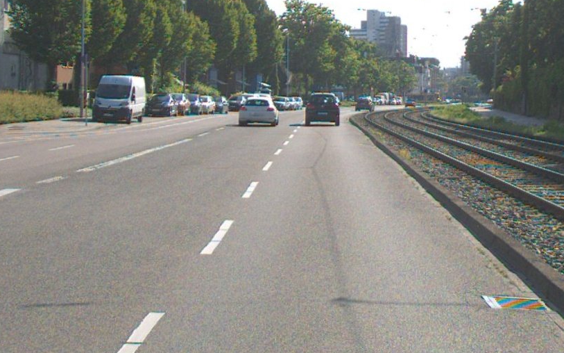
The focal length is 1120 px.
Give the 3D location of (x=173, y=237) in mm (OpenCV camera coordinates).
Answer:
(-1140, 617, 12103)

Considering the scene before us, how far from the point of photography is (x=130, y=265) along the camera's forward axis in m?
10.2

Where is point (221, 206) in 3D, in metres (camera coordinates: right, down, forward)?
(-0.83, 0.39, 15.75)

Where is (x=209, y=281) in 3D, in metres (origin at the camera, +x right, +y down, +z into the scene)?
(-0.60, 0.82, 9.46)

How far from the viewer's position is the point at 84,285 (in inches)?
363

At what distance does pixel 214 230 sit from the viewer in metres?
13.0

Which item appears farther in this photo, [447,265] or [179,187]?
[179,187]

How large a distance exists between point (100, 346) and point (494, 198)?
37.9 feet

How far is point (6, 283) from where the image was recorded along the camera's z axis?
933 centimetres

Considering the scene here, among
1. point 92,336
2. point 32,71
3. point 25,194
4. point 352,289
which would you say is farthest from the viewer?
point 32,71

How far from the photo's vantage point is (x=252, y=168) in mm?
23466

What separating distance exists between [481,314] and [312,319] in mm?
1244

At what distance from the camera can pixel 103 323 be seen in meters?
7.66

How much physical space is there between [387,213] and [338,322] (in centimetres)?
748

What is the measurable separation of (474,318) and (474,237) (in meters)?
4.90

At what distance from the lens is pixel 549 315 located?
8.25m

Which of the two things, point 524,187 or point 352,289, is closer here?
point 352,289

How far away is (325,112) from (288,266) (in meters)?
47.3

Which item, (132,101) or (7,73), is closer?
(132,101)

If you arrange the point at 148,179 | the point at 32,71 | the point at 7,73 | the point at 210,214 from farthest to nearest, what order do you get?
the point at 32,71
the point at 7,73
the point at 148,179
the point at 210,214

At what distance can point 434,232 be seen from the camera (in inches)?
515

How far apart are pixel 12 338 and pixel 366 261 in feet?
14.0

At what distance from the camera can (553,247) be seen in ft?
37.2
